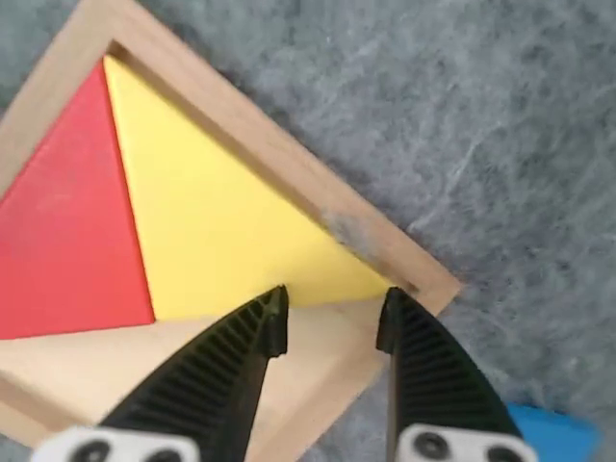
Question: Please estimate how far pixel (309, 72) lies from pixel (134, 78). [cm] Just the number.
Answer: 9.9

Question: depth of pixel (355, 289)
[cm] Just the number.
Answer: 29.8

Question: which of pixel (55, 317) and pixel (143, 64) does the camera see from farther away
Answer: pixel (55, 317)

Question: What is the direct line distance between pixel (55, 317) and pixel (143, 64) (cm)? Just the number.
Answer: 17.4

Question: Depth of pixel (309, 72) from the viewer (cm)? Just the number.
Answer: 26.1

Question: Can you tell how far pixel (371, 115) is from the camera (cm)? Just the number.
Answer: 27.0

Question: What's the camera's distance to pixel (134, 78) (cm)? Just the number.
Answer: 24.0

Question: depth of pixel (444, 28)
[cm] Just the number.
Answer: 25.4

